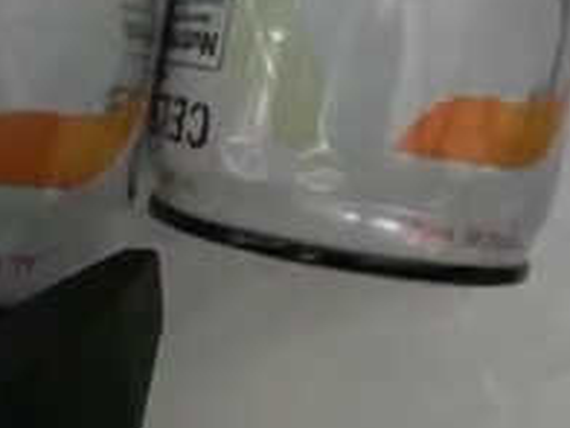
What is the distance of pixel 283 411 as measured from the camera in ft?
0.55

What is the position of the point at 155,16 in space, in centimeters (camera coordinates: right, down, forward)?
(-1.5, -2.4, 11.2)

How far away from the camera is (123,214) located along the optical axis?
0.12 m

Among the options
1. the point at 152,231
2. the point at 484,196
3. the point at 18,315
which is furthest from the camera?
the point at 152,231

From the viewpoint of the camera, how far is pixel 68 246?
11.0 centimetres

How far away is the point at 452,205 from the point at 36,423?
0.05 meters

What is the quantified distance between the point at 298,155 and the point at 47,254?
30mm

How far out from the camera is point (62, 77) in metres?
0.10

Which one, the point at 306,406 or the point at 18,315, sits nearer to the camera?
the point at 18,315

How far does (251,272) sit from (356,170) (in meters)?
0.06

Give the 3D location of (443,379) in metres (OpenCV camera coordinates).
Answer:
(0.029, 0.030, 0.173)

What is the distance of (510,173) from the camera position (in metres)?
0.11

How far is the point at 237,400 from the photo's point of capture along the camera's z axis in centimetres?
16.7

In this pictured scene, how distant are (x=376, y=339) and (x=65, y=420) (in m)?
0.09

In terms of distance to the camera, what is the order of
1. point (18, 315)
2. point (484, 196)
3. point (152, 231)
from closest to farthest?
point (18, 315) → point (484, 196) → point (152, 231)

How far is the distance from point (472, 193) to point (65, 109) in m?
0.05

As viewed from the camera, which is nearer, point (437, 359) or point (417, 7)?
point (417, 7)

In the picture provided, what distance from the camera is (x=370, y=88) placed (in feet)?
0.35

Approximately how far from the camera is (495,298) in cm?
17.3

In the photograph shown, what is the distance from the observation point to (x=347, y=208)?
0.358ft

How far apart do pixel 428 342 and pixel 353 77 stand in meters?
0.08

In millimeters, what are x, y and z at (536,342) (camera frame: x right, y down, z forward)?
(47, 24, 176)

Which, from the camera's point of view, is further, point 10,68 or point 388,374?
point 388,374
